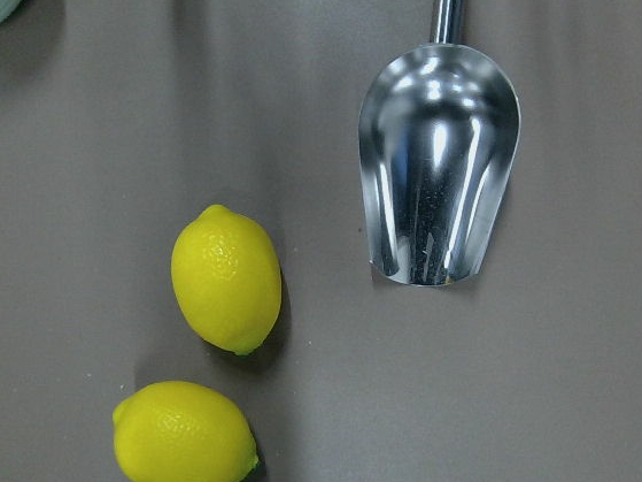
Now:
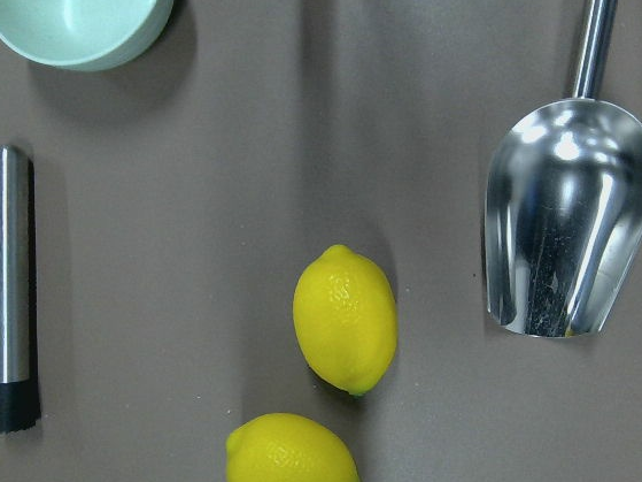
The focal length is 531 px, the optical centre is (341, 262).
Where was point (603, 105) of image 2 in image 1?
[462, 49]
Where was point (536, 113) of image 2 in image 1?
[401, 60]
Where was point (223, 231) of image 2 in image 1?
[104, 202]
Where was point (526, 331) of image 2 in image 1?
[412, 281]
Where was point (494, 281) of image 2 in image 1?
[377, 233]
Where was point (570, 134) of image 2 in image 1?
[437, 82]
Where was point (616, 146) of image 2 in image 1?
[480, 91]
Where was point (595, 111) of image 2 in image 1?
[457, 56]
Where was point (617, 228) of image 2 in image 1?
[487, 171]
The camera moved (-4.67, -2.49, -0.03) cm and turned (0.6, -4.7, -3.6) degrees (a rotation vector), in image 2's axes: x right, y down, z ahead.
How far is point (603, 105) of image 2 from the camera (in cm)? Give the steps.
In image 1: (462, 49)
Lens distortion: small
With the camera's turn undone = (462, 49) rotated by (-0.6, 4.7, 3.6) degrees = (522, 60)
Disparity in x = 522 - 603 = -81 px
Pixels from centre = 522 - 341 = 181 px
Depth = (focal length × move right - pixels from centre × move ahead) / disparity = (531 × (-4.67) - 181 × (-0.03)) / (-81) = (-2479.77 - (-5.43)) / (-81) = -2474.34 / (-81) = 30.5 cm
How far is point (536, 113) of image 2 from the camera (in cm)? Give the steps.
In image 1: (401, 60)
Lens distortion: small
With the camera's turn undone = (401, 60) rotated by (-0.6, 4.7, 3.6) degrees = (458, 69)
Disparity in x = 458 - 536 = -78 px
Pixels from centre = 458 - 341 = 117 px
Depth = (focal length × move right - pixels from centre × move ahead) / disparity = (531 × (-4.67) - 117 × (-0.03)) / (-78) = (-2479.77 - (-3.51)) / (-78) = -2476.26 / (-78) = 31.7 cm
